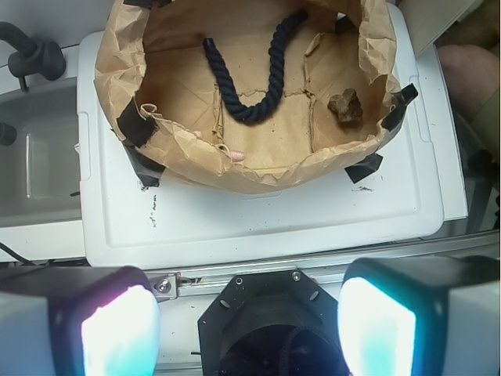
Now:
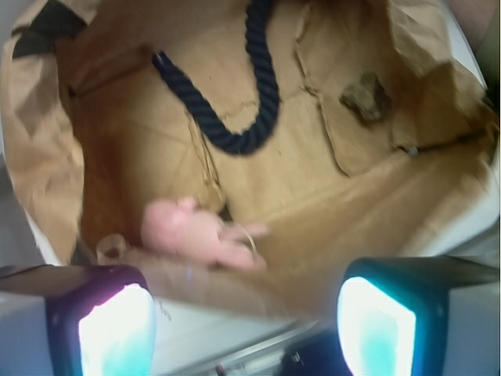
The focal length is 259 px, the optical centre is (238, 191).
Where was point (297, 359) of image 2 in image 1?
[239, 283]
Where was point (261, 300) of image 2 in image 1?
[219, 158]
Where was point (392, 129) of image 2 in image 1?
[359, 134]
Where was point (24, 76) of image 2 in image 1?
[128, 15]
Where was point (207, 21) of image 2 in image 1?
[249, 28]
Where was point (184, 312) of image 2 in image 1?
[167, 225]
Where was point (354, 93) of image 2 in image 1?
[336, 100]
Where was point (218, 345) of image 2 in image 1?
[183, 259]
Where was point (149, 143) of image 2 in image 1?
[183, 97]
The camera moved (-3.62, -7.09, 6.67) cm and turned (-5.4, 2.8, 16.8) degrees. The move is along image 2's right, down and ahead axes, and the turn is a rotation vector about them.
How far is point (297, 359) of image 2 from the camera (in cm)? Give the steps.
In image 1: (239, 283)
Lens distortion: too large to triangulate
Estimated depth ≈ 20.8 cm
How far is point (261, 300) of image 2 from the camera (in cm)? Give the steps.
In image 1: (219, 158)
Lens distortion: small
With the camera's turn undone = (219, 158) rotated by (5.4, -2.8, -16.8) degrees = (193, 142)
Parallax in y = 142 - 300 = -158 px
Pixels from centre = 142 - 191 = -49 px
Depth = (focal length × move down - pixels from centre × move ahead) / parallax = (259 × (-7.09) - (-49) × 6.67) / (-158) = (-1836.31 - (-326.83)) / (-158) = -1509.48 / (-158) = 9.6 cm
